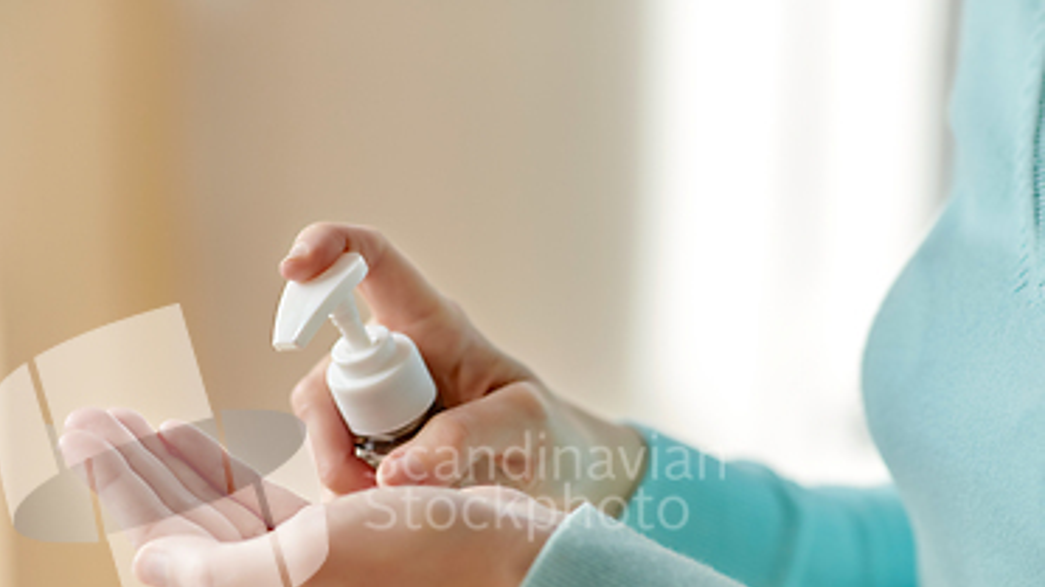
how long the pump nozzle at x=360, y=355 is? 55 mm
